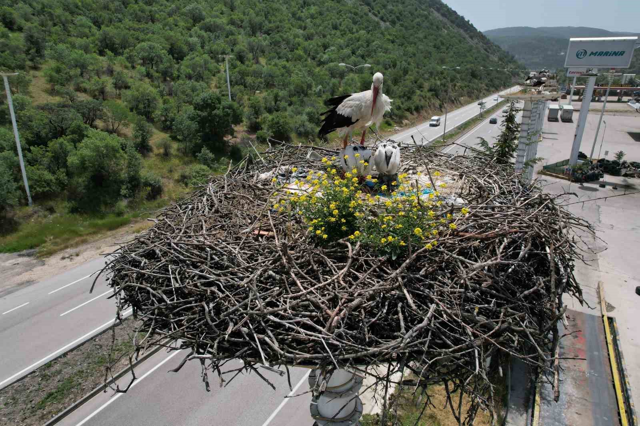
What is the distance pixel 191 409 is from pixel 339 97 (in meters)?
9.70

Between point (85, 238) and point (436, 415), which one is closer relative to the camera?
point (436, 415)

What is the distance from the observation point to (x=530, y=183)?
31.9 ft

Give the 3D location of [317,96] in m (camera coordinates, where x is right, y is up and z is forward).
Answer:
(-0.26, 13.56, 46.22)

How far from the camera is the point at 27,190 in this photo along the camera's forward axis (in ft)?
75.0

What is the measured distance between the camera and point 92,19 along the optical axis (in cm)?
4447

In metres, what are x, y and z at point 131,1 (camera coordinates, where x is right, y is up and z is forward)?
(-24.34, 27.28, 51.00)

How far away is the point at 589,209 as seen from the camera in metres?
25.7

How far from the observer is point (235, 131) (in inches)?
1373

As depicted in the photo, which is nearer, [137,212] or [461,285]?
[461,285]

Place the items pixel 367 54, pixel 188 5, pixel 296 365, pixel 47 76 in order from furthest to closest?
pixel 367 54 → pixel 188 5 → pixel 47 76 → pixel 296 365

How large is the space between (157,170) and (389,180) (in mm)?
23917

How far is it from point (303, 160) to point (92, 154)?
19679mm

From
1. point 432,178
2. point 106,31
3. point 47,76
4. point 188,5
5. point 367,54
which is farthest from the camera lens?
point 367,54

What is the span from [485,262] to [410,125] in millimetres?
48305

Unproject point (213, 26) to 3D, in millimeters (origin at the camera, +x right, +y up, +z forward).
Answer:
(-14270, 24939, 52812)

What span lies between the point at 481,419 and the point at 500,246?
6.70 meters

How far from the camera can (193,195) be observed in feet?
29.5

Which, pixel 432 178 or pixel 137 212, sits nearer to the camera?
pixel 432 178

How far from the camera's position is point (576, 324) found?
14031 mm

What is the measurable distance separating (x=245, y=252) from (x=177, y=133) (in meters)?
28.0

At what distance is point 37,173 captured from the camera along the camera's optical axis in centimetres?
2361

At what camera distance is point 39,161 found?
2461 cm
